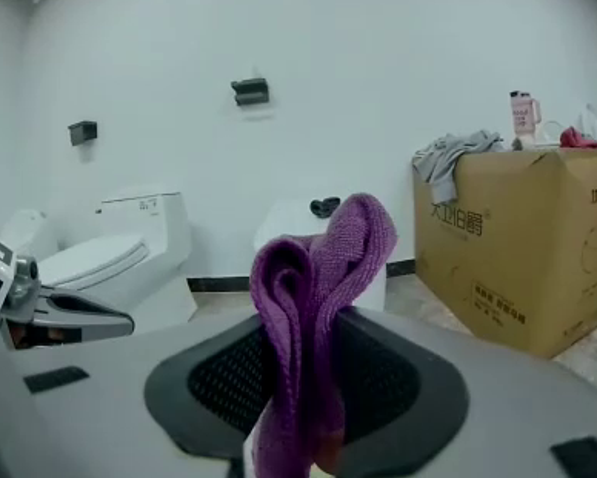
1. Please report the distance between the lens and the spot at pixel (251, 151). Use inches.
Estimated at 41.7 in.
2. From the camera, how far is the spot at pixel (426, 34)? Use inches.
Its depth is about 31.7 in.
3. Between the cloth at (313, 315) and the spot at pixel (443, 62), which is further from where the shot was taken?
The spot at pixel (443, 62) is more distant.
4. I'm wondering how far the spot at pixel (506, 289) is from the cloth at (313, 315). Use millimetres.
That's roughly 728 mm.
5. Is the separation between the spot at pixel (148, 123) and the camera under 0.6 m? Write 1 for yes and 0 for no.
0
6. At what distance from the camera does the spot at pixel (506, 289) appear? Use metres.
It's about 0.520 m away.
